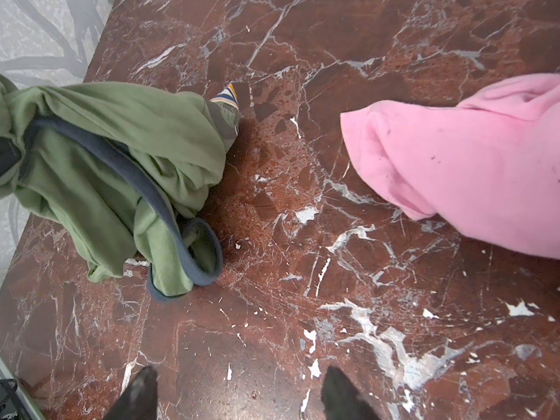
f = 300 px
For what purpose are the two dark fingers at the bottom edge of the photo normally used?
Gripping and picking up objects
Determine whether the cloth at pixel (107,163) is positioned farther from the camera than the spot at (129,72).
No.
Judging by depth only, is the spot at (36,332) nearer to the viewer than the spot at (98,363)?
No.
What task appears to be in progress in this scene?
Handling or sorting pieces of fabric
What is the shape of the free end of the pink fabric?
Tapered, with a folded edge
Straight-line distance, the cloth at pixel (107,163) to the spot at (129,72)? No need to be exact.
37 cm.
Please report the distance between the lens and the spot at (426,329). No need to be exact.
23 cm.
